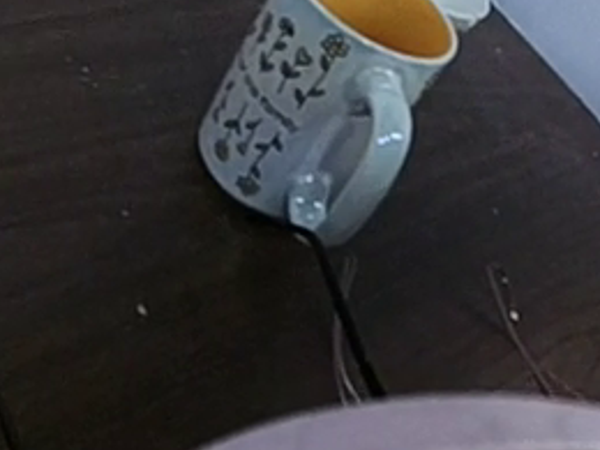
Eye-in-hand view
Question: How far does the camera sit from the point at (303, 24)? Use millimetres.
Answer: 329

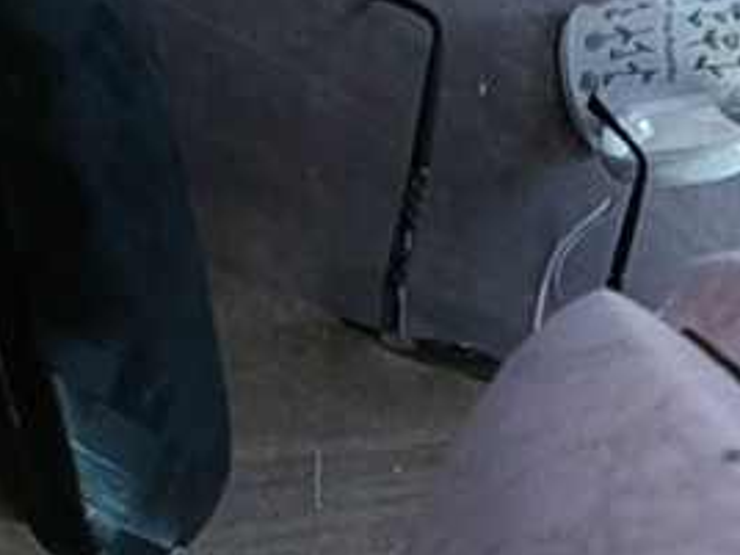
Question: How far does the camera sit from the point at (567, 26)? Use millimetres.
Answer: 479

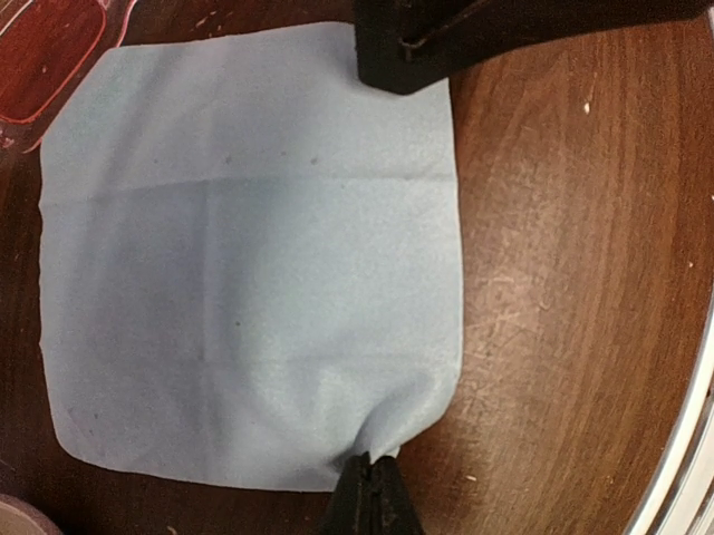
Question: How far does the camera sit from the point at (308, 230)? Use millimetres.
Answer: 97

